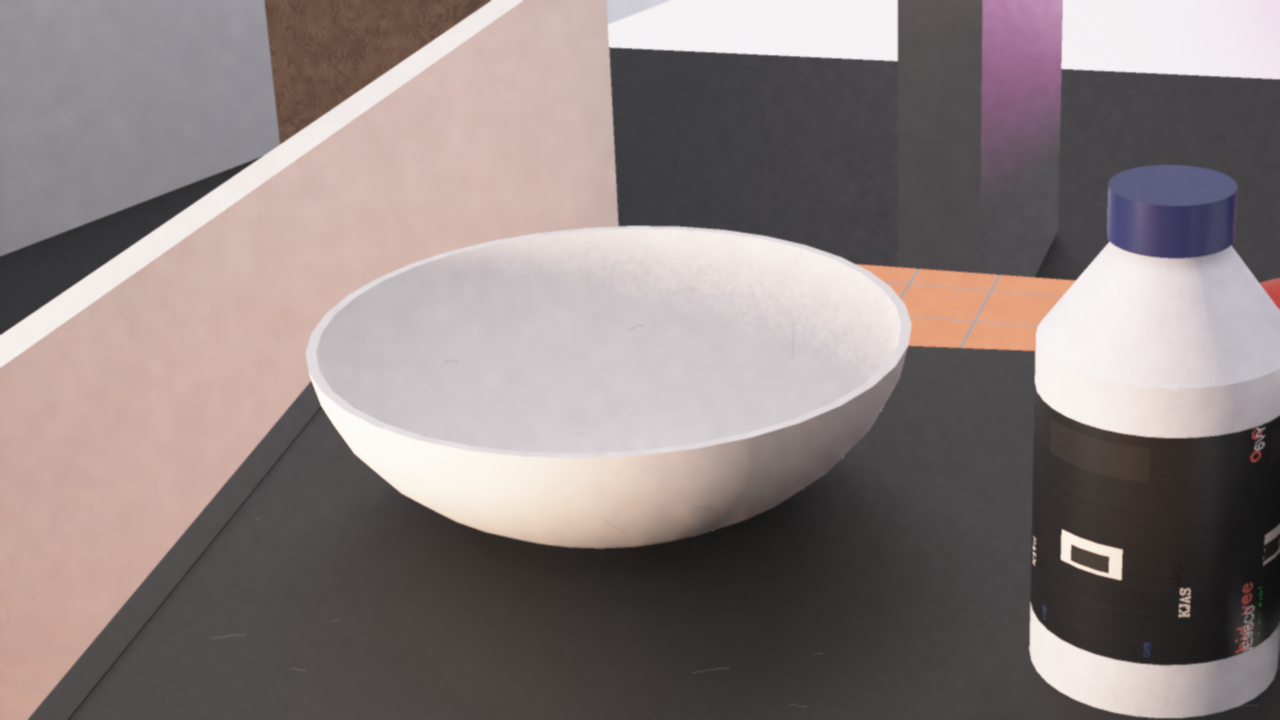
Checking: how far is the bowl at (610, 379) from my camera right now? 0.777 m
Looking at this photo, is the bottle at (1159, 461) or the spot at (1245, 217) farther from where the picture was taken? The spot at (1245, 217)
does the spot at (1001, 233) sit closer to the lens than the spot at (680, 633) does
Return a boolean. False
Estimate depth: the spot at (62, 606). 1.076 m
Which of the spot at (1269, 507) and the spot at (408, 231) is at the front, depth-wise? The spot at (1269, 507)
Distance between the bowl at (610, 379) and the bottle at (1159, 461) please 0.248 m
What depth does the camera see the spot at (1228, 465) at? 0.569 m
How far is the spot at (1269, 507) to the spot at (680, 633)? 0.159 m
